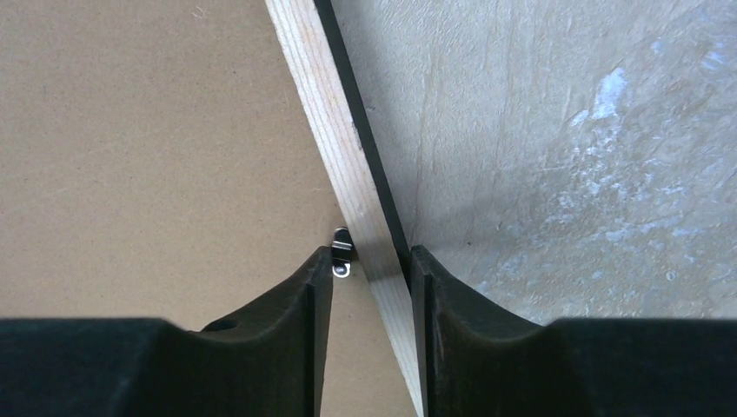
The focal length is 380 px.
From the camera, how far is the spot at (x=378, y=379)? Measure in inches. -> 7.3
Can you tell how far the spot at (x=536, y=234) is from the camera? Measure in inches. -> 5.8
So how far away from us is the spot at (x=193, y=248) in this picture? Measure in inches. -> 6.7
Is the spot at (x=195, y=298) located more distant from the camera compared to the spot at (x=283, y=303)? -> Yes.
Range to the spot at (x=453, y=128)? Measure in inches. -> 5.3
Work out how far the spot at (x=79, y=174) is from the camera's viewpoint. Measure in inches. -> 6.4
